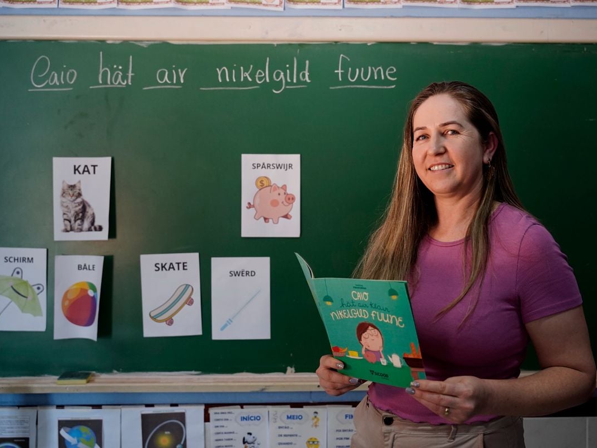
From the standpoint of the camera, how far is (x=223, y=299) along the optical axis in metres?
1.73

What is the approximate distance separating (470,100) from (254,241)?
0.93 m

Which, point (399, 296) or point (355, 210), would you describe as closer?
point (399, 296)

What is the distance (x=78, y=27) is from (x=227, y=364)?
1.31 m

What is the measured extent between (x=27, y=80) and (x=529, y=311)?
177 centimetres

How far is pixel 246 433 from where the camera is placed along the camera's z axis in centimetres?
176

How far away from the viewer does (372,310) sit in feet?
3.01

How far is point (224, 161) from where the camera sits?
173 centimetres

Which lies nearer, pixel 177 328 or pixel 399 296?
pixel 399 296

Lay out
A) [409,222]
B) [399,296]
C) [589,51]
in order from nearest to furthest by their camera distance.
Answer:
[399,296] < [409,222] < [589,51]

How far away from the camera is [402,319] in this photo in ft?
2.87

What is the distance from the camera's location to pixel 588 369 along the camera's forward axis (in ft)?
2.97

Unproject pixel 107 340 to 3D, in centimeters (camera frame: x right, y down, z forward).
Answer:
(-68, 42, 173)

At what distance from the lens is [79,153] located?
1.73 metres

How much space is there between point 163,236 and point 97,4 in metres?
0.85

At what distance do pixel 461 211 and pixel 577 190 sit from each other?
89 centimetres

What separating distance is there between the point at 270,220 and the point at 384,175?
442mm

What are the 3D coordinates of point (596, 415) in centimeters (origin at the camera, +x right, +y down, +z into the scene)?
(107, 69, 170)

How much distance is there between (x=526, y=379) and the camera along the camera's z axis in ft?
2.98

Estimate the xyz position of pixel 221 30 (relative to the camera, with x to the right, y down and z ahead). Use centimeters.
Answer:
(-27, -69, 171)

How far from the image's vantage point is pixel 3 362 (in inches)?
68.4

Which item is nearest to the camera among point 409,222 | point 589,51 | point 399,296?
point 399,296

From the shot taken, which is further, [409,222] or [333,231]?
[333,231]
